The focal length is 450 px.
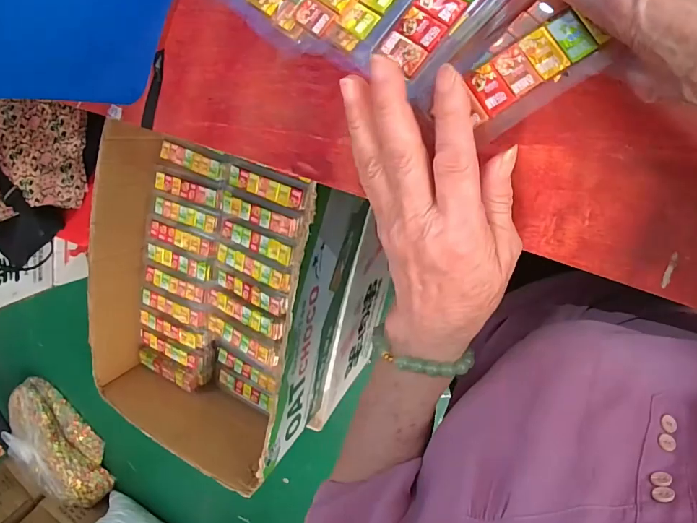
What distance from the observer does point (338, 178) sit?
0.950 feet

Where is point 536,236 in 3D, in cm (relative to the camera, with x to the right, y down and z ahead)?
(11.2, -1.5, 25.0)

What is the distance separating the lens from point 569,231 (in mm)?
243

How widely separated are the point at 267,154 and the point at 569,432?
0.862 feet

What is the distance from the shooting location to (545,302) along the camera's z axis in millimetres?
372

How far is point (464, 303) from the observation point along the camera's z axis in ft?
0.78

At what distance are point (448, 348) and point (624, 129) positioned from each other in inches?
6.79

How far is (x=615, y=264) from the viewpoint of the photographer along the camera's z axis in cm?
23.6

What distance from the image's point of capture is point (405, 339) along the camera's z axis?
273mm

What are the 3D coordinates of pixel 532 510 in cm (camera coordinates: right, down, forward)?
(8.3, 12.8, 18.7)

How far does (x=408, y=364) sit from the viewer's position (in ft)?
0.87

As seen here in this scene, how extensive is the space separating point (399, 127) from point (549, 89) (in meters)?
0.08

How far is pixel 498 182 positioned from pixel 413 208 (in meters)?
0.05

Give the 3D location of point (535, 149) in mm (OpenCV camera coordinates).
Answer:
(108, -67, 242)

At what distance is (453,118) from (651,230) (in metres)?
0.15

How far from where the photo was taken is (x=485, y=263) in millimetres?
219

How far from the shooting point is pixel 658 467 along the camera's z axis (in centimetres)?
18.5

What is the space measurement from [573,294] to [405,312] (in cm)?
18.9
